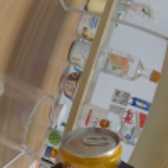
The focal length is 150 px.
Query: What depth does the camera see the spot at pixel [140, 84] at in cm? Return JSON.
Result: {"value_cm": 194.6}
Query: quick q: the spot at pixel [153, 47] farther from cam than the spot at pixel [34, 93]? Return JSON.
Result: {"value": true}
Query: Which has the larger distance to the camera, the spot at pixel [141, 163] or the spot at pixel [31, 59]? Return JSON.
Result: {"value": "spot at pixel [31, 59]"}
Query: Give me the depth of the spot at pixel [116, 54]. In cm, please. Return JSON.
Result: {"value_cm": 19.7}
